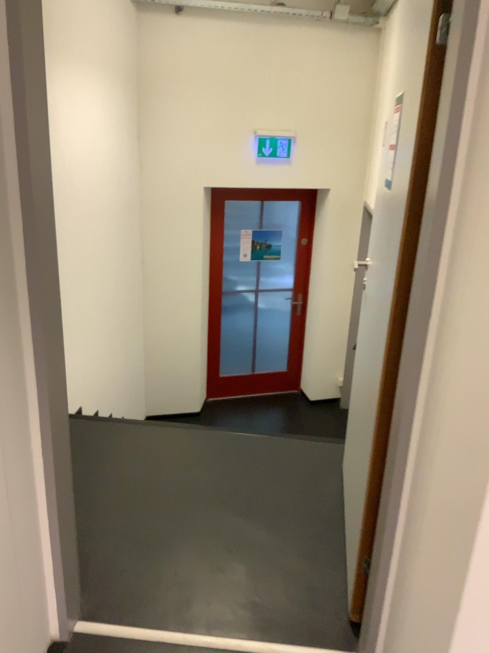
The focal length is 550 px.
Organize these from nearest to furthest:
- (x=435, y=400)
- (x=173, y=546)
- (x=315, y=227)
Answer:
(x=435, y=400)
(x=173, y=546)
(x=315, y=227)

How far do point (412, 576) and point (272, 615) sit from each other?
2.33ft

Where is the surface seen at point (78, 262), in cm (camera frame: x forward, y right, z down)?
(336, -101, -35)

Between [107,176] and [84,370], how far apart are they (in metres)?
1.29

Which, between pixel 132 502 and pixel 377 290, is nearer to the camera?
pixel 377 290

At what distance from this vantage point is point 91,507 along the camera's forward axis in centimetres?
229

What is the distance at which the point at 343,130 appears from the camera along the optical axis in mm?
4672

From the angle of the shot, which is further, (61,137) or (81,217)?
(81,217)

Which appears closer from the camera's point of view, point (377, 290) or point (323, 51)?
point (377, 290)

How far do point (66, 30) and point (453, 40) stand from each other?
2185 mm

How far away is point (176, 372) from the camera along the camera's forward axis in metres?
4.94

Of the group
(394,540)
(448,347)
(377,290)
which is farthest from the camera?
(377,290)

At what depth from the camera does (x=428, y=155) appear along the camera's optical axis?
51.5 inches

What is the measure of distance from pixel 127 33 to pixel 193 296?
207 cm

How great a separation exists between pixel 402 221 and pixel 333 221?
3602 millimetres

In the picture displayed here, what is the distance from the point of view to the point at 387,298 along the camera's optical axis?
1.73 meters

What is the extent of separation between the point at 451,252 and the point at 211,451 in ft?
6.18

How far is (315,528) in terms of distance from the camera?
222 centimetres

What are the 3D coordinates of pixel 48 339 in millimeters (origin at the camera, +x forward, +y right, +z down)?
(1416, -506, 52)

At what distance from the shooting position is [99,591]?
1.87m

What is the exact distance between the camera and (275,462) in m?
2.68

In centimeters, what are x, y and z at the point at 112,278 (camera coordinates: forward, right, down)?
(382, -92, -29)

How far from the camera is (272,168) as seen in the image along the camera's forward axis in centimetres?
461
